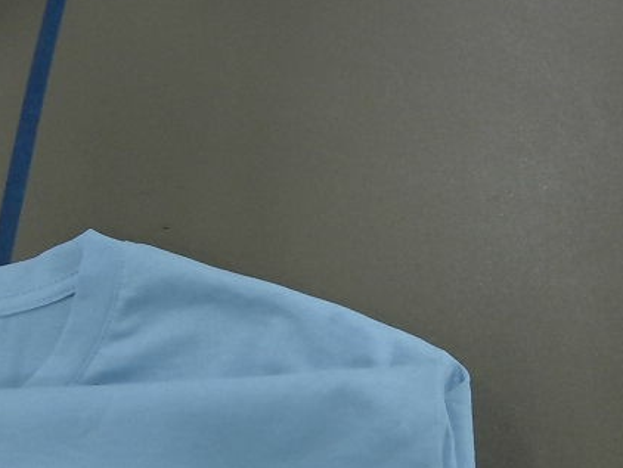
Looking at the point at column 208, row 42 and the point at column 132, row 390, the one further back is the point at column 208, row 42.
The depth of the point at column 387, row 95 is 13.2in.
The distance from the camera to the point at column 332, row 301 is 11.7in.
